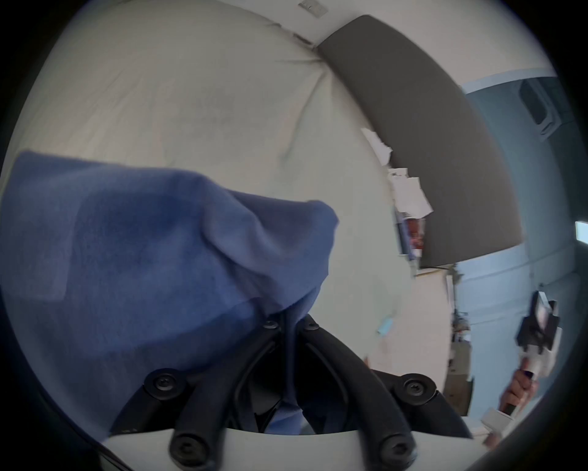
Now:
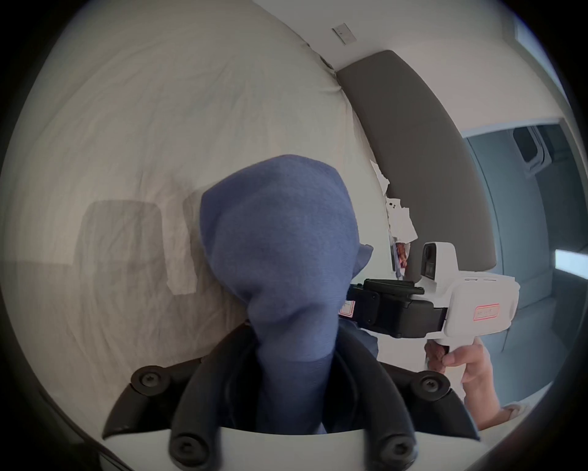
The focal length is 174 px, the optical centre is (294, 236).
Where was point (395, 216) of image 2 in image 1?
[402, 188]
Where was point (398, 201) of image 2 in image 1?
[404, 170]
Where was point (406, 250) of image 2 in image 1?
[421, 227]
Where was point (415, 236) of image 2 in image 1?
[430, 210]
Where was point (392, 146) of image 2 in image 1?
[388, 110]
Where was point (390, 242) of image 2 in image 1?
[395, 220]
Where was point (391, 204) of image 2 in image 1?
[395, 175]
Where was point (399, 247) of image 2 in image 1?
[411, 224]
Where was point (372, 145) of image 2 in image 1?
[365, 113]
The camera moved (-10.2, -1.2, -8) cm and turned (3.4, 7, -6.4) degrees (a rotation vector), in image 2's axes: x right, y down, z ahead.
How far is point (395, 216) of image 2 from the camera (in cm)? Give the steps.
Same point in image 1: (402, 188)
Lens distortion: too large to triangulate
Estimated depth ≈ 66.9 cm
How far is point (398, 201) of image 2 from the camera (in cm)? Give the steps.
Same point in image 1: (404, 170)
Lens distortion: too large to triangulate
Estimated depth ≈ 70.1 cm
